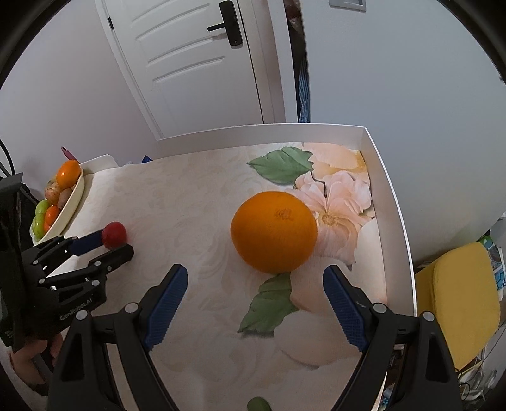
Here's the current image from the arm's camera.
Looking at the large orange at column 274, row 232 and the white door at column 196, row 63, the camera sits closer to the large orange.
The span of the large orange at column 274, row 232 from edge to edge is 2 in.
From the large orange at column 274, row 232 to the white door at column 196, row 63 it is 44 in.
